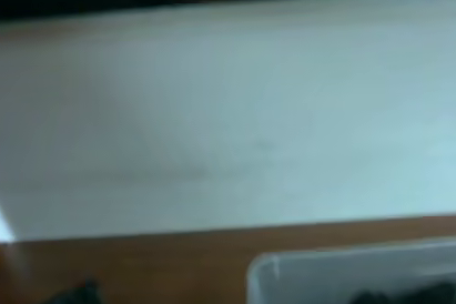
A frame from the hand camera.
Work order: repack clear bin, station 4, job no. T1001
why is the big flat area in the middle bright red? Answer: It isn't red, it's a pale bluish white.
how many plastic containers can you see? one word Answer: One
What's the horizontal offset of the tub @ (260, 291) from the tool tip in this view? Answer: Looks like 24 mm to the left.
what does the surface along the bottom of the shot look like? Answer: It's a brown surface that looks like wood.
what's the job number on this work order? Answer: Job no. T1001
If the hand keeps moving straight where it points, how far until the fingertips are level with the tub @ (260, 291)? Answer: 236 mm.
